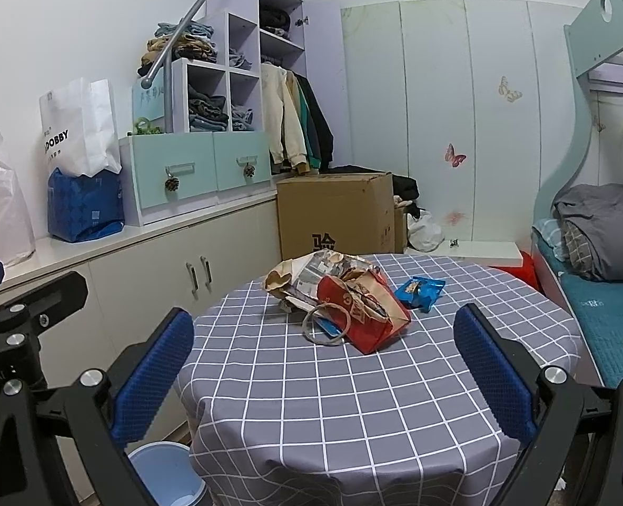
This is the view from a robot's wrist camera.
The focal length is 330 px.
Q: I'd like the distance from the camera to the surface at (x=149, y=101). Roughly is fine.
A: Its depth is about 1.10 m.
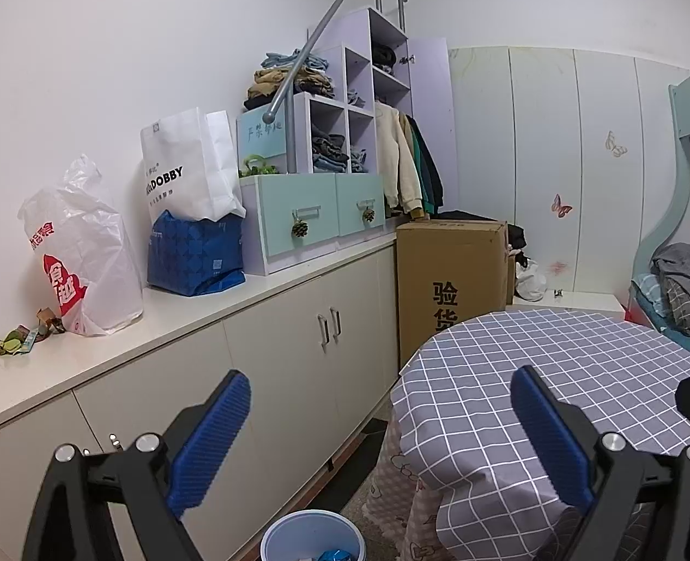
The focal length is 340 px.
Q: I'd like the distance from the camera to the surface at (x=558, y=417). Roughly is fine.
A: Its depth is about 0.07 m.
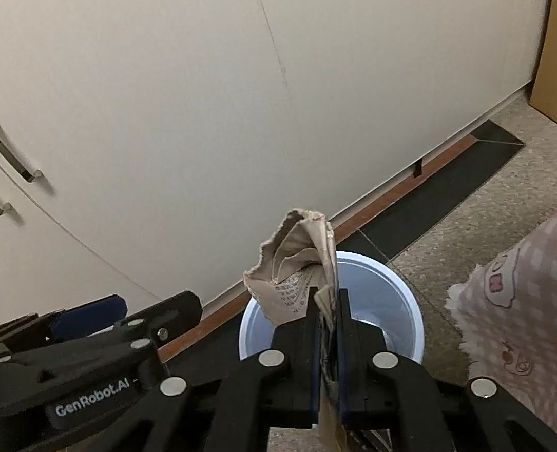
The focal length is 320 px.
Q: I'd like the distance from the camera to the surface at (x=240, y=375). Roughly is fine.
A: Its depth is about 0.07 m.
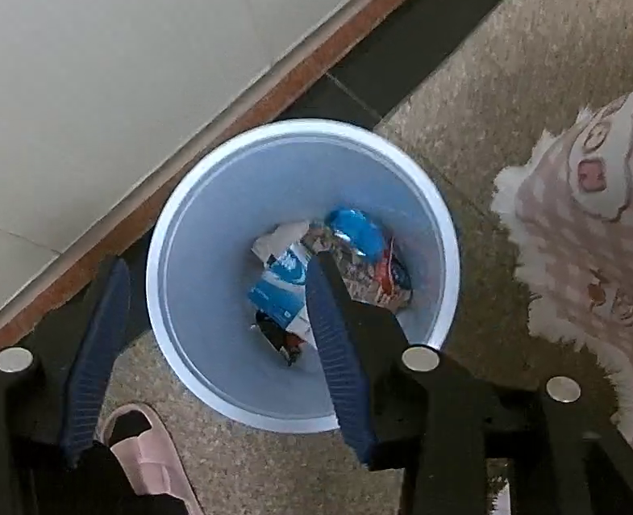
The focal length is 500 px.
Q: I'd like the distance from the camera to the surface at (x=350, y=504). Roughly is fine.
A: Its depth is about 0.59 m.
